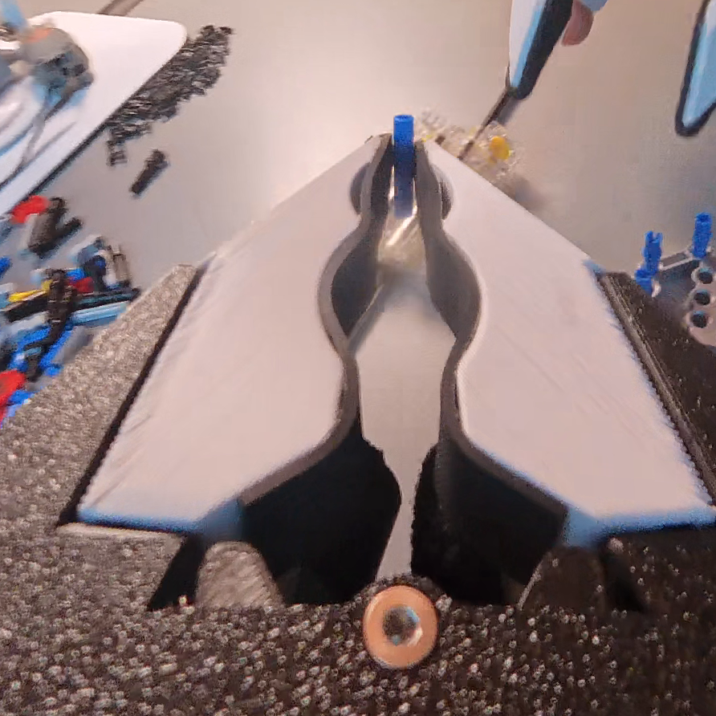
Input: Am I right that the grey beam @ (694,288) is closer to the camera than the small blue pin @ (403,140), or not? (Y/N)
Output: N
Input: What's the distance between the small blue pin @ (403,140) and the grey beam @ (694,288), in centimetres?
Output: 11.4 cm
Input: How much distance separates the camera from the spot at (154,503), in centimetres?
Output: 7.2 cm
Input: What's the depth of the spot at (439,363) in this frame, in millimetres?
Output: 215 mm
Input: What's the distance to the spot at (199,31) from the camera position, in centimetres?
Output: 37.6 cm
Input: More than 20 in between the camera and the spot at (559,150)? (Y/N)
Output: N
